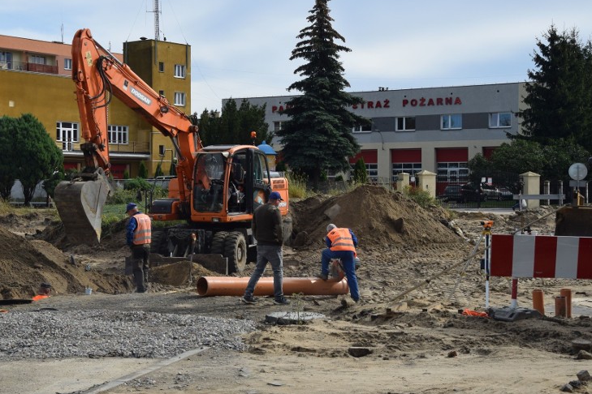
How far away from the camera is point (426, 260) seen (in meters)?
21.5

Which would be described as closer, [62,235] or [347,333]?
[347,333]

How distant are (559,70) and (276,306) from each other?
40919 millimetres

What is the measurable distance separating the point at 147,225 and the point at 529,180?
2897 centimetres

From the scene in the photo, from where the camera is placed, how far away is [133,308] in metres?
12.4

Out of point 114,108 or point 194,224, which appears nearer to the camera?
point 194,224

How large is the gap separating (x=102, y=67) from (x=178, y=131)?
3.00 m

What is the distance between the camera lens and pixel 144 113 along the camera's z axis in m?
19.7

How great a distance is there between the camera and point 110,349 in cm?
927

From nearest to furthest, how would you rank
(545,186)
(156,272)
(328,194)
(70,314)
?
(70,314) → (156,272) → (328,194) → (545,186)

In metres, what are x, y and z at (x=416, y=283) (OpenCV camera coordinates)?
(2.42, 1.73, 16.89)

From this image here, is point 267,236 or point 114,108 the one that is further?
point 114,108

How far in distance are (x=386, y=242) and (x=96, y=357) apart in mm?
15072

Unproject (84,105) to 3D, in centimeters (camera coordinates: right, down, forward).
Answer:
(-440, -189, 1733)

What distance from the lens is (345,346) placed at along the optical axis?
9465mm

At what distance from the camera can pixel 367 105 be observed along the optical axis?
6978 cm

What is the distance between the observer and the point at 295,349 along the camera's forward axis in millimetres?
9330

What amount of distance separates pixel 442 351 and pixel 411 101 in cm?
5997

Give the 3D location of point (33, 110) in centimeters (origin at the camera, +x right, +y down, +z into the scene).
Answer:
(-1732, -571, 5511)

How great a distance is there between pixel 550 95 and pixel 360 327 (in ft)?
139

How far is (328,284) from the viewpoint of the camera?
44.1ft

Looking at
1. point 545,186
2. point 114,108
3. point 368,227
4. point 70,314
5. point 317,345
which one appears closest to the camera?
point 317,345

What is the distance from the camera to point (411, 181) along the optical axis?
148 feet
